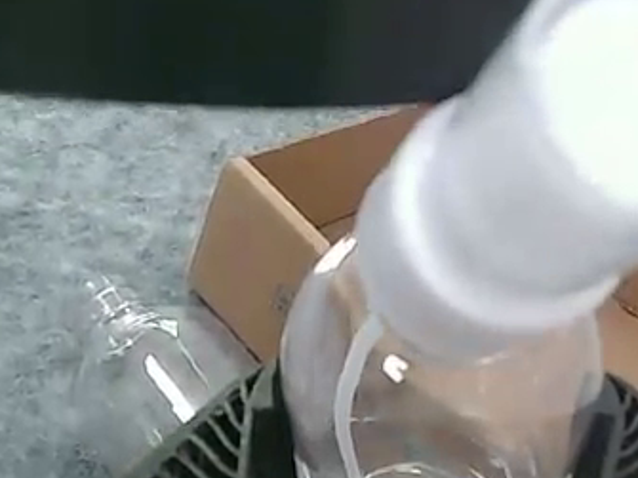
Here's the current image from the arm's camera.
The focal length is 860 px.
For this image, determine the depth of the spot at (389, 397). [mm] It's 110mm away.
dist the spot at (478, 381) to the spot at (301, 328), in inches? approx 1.1in
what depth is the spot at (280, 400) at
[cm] About 12.4cm.
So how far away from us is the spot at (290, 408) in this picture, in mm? 123mm or so.
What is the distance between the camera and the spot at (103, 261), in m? Approximately 0.280m.
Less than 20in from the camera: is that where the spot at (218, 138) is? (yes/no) Yes
